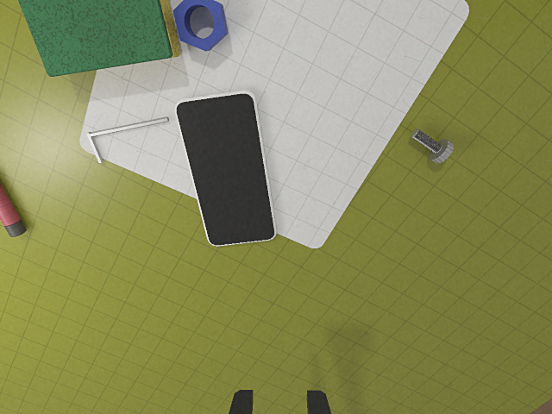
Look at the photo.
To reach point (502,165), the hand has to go right.
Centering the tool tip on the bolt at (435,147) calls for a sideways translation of 148 millimeters to the right.
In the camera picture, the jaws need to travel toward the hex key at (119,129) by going up.
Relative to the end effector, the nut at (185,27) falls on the left.
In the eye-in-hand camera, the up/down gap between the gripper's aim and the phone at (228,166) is 9 millimeters up.
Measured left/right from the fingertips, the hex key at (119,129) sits 156 millimeters to the left.
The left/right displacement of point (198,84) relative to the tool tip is 76 millimeters to the left.
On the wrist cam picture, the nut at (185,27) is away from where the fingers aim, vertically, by 133 millimeters up.
